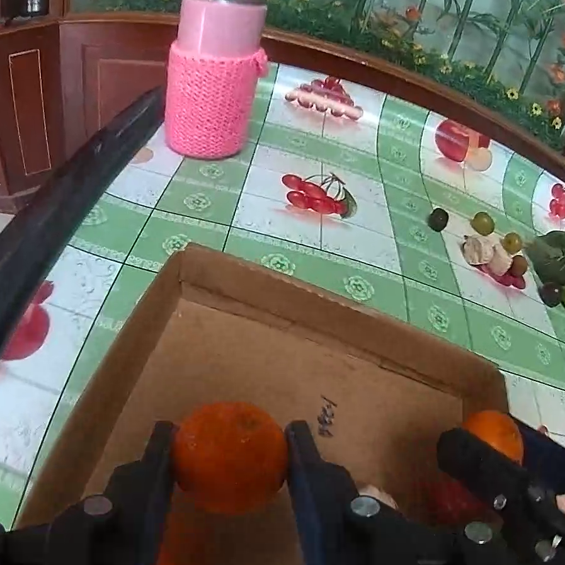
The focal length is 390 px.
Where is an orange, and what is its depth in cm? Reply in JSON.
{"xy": [229, 450], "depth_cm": 10.1}
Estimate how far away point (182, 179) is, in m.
0.299
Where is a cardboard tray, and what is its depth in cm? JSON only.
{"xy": [222, 328], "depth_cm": 21.6}
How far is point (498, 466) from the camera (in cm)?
10.4
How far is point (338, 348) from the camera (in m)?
0.217
